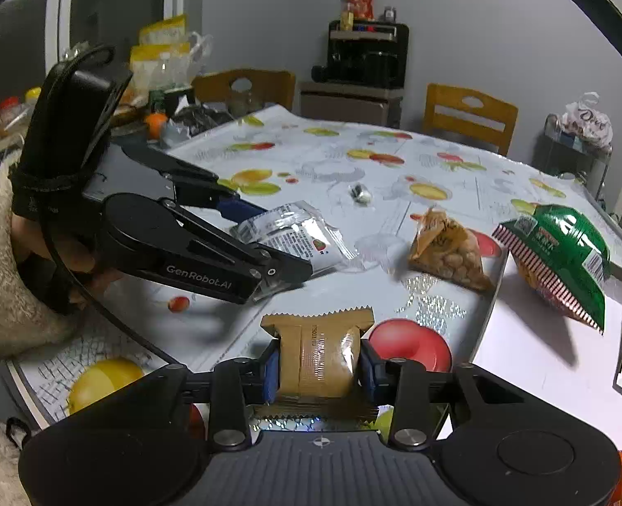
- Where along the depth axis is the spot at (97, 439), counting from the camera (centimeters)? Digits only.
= 4.4
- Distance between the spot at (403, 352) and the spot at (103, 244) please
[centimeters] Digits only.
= 17.8
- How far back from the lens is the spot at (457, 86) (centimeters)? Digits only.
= 120.8
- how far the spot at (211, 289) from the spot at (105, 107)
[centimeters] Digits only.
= 10.2
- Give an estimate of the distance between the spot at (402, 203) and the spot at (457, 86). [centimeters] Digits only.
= 128.4
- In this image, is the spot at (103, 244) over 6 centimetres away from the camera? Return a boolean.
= true
